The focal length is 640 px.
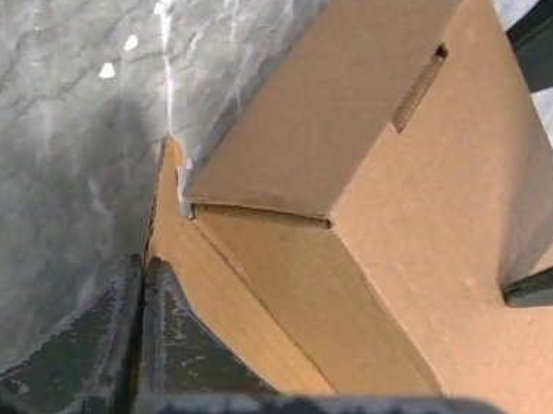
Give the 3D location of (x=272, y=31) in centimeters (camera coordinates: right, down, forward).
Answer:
(-0.2, -5.4, 19.7)

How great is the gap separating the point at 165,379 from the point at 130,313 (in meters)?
0.028

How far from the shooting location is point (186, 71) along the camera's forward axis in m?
0.174

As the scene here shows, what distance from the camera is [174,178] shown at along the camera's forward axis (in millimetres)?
164

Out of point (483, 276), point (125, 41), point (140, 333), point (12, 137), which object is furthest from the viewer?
point (483, 276)

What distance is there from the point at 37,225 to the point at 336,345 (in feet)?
0.309

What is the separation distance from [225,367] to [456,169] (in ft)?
0.369

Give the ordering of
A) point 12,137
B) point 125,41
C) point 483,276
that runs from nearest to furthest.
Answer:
point 12,137, point 125,41, point 483,276

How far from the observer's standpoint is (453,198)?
178 mm

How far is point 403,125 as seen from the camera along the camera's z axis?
0.521ft

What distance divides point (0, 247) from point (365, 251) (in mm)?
84

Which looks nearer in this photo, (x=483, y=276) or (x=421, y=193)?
(x=421, y=193)

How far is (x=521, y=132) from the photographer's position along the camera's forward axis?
0.666ft

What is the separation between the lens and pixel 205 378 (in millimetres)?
81

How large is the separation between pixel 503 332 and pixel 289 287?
2.80 inches

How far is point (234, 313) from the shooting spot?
18.7cm

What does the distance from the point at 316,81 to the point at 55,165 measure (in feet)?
0.251

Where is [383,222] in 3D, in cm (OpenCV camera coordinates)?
(2.4, 0.4, 15.6)

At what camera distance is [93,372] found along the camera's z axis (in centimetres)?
8.0

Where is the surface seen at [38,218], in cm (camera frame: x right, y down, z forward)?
(-5.6, 0.3, 14.5)

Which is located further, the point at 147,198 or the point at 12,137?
the point at 147,198

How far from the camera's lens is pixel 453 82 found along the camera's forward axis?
0.174 metres

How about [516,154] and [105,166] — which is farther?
[516,154]
